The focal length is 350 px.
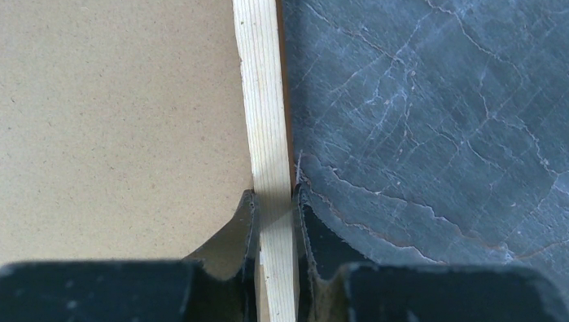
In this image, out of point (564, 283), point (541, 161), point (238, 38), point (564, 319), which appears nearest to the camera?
point (564, 319)

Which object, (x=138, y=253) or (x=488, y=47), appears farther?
(x=138, y=253)

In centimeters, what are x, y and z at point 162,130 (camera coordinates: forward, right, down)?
(14.9, -5.2, -1.3)

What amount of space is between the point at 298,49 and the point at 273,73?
2.1 cm

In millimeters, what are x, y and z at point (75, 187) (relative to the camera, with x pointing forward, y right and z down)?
(161, -97, 12)

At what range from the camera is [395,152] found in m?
0.150

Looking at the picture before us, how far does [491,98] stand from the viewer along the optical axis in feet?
0.454

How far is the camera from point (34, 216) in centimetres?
16.9

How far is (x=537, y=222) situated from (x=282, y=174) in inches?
4.62

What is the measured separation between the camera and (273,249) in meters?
0.154

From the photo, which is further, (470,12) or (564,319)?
(470,12)

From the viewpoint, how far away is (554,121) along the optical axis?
0.140 m

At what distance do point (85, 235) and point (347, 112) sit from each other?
0.455 ft

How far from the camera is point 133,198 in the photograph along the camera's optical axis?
0.162 meters

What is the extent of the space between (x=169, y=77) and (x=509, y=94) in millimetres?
135

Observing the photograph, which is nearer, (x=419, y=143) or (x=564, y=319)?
(x=564, y=319)

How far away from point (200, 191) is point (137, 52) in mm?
63

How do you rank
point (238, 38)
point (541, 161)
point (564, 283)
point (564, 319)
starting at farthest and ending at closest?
1. point (564, 283)
2. point (541, 161)
3. point (238, 38)
4. point (564, 319)

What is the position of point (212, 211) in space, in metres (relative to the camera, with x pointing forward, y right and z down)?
(0.162, -0.033, 0.023)

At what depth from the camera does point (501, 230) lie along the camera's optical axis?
0.160 meters

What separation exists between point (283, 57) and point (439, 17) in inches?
2.34

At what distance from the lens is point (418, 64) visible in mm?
136

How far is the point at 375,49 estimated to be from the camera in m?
0.135
